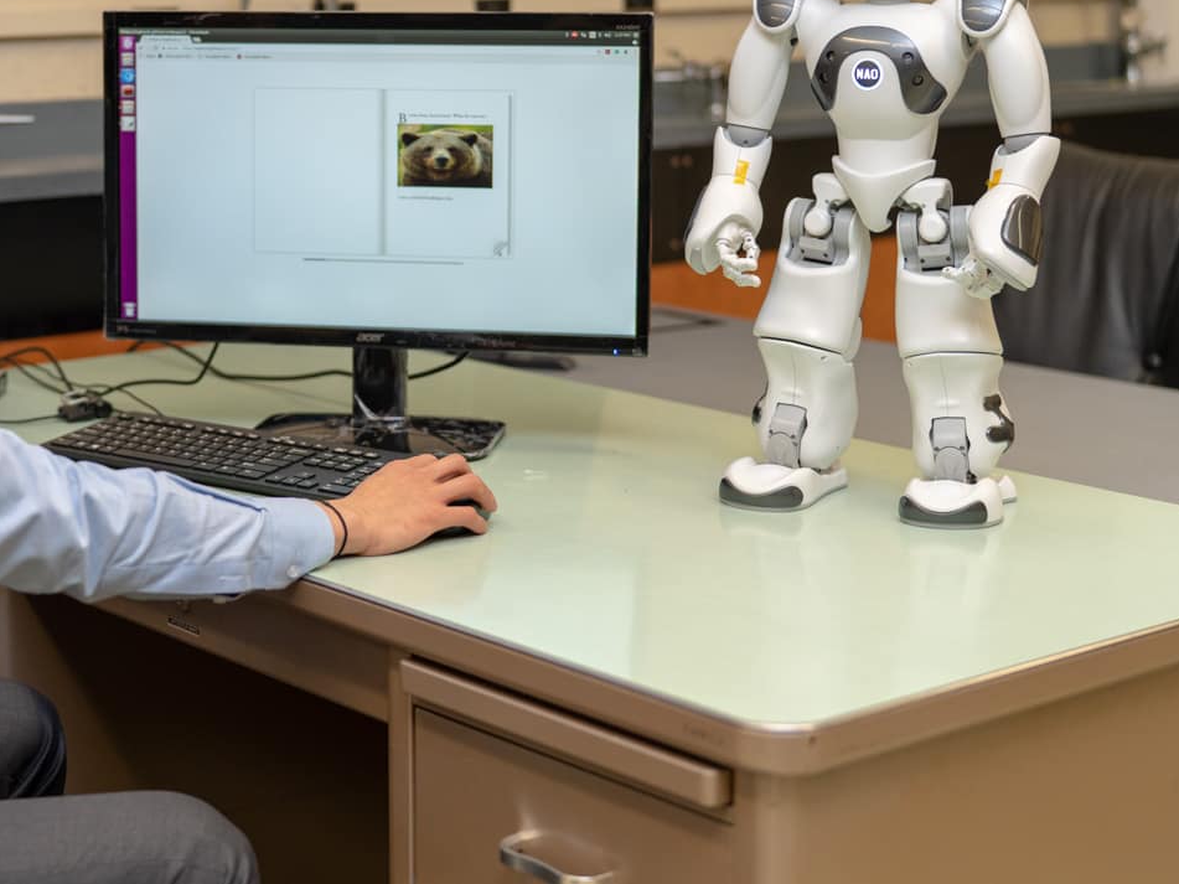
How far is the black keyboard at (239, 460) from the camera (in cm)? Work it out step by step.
Edge pixels: (71, 433), (363, 480)
Physical size: about 26.5 cm
Apparent size = sqrt((363 - 71)^2 + (480 - 433)^2) = 296 px
Focal length: about 1960 px
Distance from the camera = focal length * physical size / apparent size = 1960 * 26.5 / 296 = 175.5 cm
